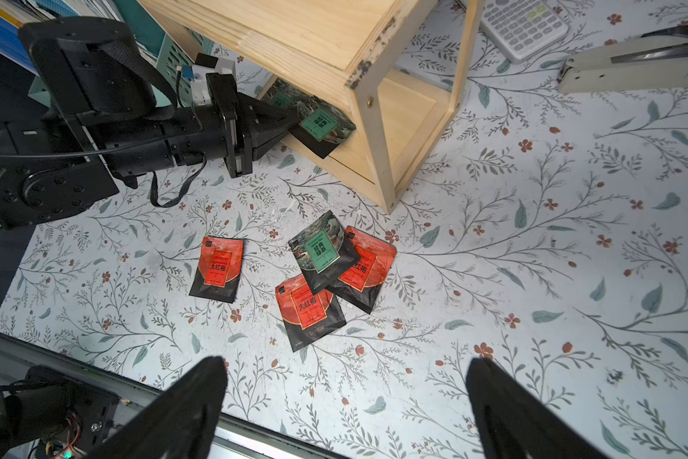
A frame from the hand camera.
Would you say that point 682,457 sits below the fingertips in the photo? yes
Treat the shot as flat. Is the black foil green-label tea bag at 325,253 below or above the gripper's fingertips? above
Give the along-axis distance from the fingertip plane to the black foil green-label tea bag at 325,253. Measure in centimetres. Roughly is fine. approx. 25 cm
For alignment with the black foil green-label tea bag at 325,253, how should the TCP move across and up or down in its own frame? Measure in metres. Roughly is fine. left by 0.04 m / down by 0.11 m
